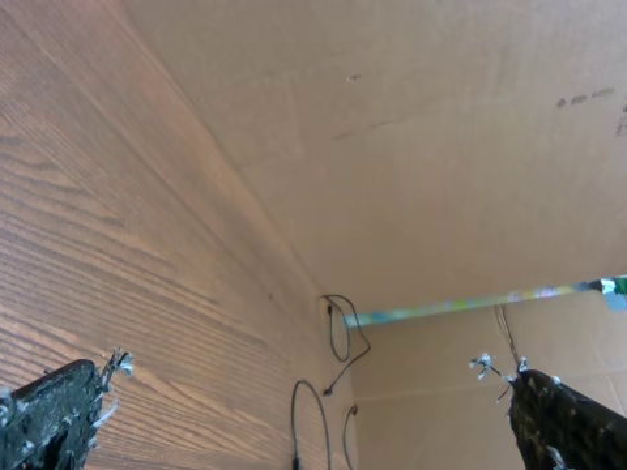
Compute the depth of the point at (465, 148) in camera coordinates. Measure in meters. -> 0.708 meters
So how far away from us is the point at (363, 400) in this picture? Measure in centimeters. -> 117.2 centimeters
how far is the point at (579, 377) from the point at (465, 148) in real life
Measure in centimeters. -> 72.2 centimeters
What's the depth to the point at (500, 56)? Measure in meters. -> 0.570 meters
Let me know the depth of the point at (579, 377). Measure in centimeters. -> 104.2 centimeters
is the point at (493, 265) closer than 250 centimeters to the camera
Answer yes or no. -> yes
